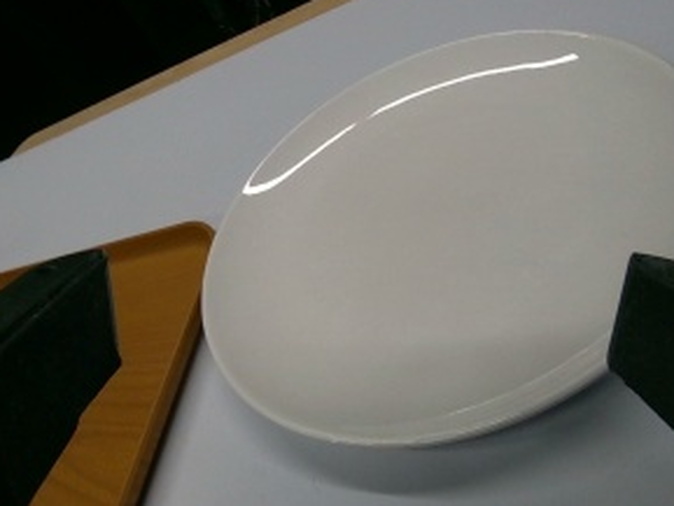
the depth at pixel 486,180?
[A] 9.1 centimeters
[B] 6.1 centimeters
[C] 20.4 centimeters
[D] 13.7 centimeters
C
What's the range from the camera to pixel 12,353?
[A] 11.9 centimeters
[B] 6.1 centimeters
B
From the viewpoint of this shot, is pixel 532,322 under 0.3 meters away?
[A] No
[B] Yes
B
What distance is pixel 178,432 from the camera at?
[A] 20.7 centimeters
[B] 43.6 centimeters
A
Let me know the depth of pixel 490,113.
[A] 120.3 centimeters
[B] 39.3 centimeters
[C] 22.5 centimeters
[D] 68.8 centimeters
C
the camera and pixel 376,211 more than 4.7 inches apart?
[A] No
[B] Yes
B
